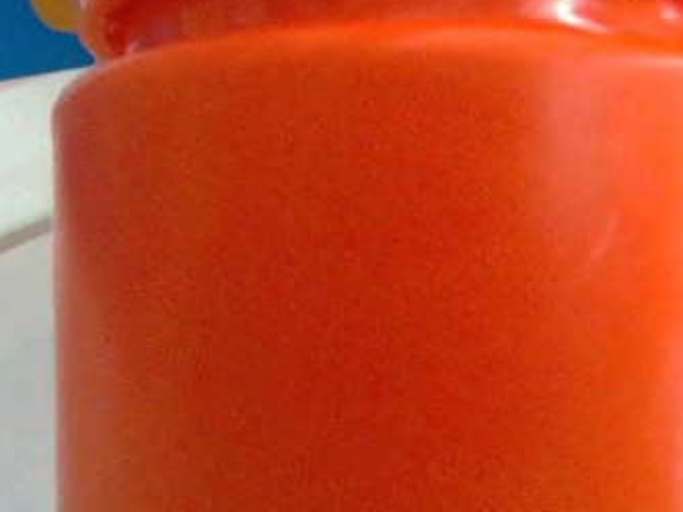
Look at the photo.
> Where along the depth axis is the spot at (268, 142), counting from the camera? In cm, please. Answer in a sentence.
The depth of the spot at (268, 142) is 5.0 cm.
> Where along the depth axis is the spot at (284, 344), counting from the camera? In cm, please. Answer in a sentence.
The depth of the spot at (284, 344) is 4.9 cm.
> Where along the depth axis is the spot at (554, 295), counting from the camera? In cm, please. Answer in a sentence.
The depth of the spot at (554, 295) is 4.8 cm.
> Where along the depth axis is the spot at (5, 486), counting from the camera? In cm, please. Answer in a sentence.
The depth of the spot at (5, 486) is 41.7 cm.
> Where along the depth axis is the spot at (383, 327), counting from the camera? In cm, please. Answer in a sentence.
The depth of the spot at (383, 327) is 4.8 cm.
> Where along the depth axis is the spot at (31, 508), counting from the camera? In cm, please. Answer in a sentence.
The depth of the spot at (31, 508) is 40.8 cm.
